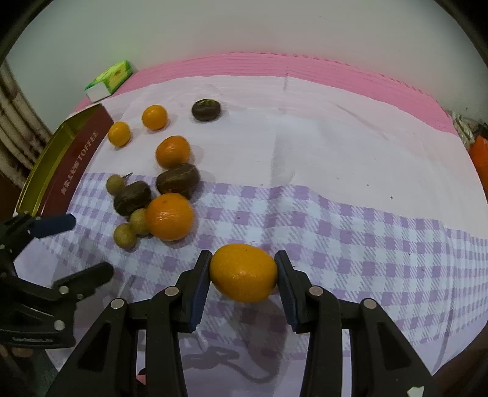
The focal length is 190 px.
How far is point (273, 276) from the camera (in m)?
0.10
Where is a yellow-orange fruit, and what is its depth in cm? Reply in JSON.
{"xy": [244, 276], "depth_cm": 9.4}
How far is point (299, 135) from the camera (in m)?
0.20
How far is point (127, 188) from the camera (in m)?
0.15
